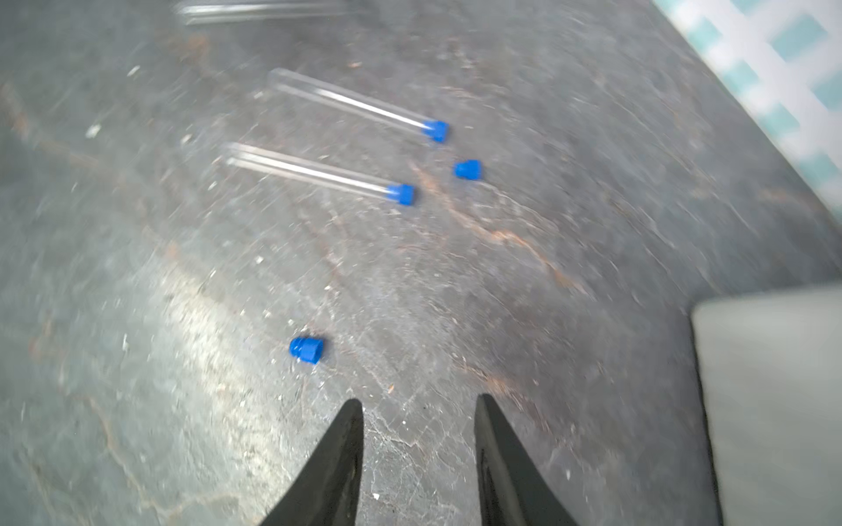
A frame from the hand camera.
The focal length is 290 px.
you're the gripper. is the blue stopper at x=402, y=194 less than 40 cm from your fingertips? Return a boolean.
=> True
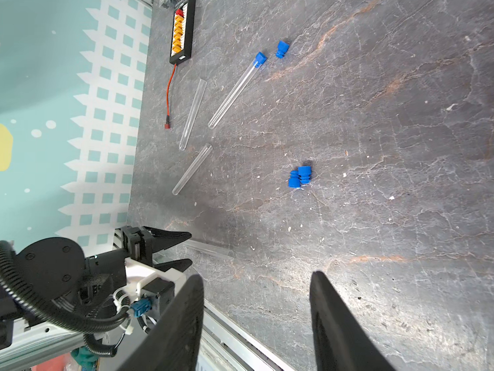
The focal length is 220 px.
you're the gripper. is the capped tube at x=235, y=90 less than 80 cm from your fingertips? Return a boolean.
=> True
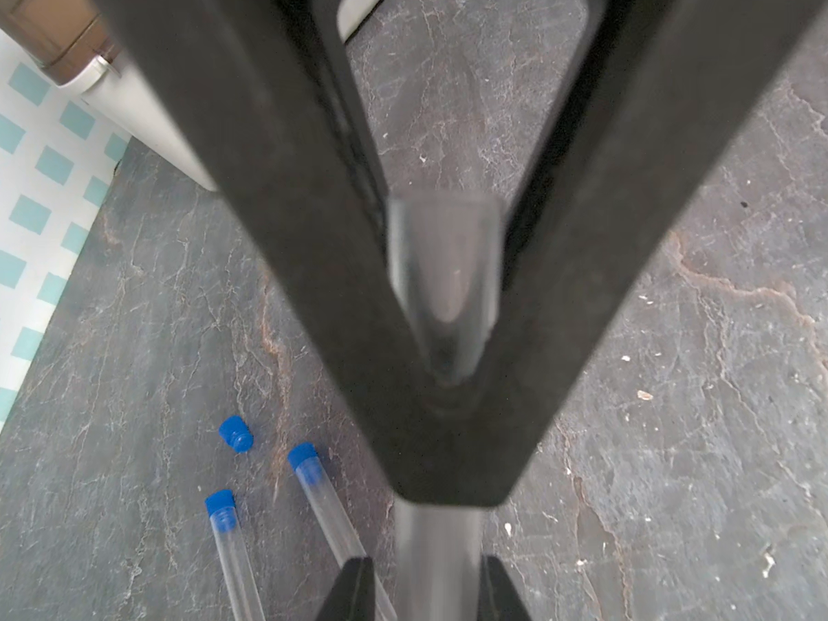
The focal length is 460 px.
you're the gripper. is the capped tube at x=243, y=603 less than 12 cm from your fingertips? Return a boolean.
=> False
